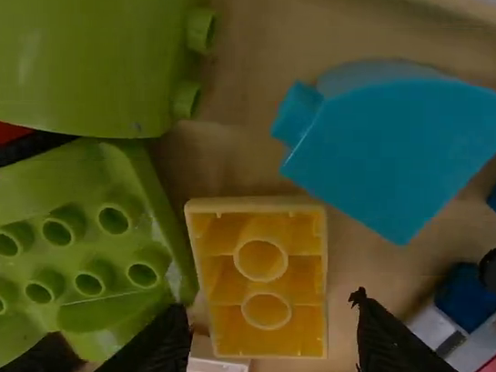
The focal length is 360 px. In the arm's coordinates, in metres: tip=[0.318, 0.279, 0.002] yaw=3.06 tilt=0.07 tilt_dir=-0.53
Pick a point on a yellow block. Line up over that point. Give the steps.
Yellow block: at (313, 308)
Spot straight below the gripper: (273, 320)
Gap right in the picture ≈ 0.010 m
Gap up in the picture ≈ 0.003 m
Picture right, in the arm's axes = (cos(yaw), sin(yaw)) = (cos(3.06), sin(3.06)) = (-0.997, 0.082)
Picture up, in the arm's axes = (-sin(yaw), cos(yaw)) = (-0.082, -0.997)
Move = gap right × picture right + gap up × picture up = 0.010 × (-0.997, 0.082) + 0.003 × (-0.082, -0.997) = (-0.010, -0.002) m
Target = tip + move = (0.318, 0.279) + (-0.010, -0.002) = (0.308, 0.277) m
Length of the move = √((-0.010)² + (-0.002)²) = 0.010 m
Lined up before the move (within 0.02 m)? 0.010 < 0.02, so yes
